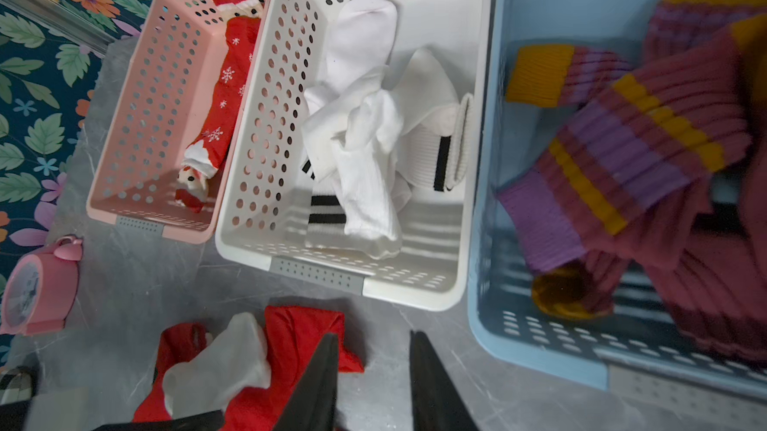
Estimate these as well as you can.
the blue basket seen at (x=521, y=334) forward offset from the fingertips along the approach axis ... 5.1 centimeters
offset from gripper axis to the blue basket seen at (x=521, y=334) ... Right by 8.9 centimeters, down by 6.0 centimeters
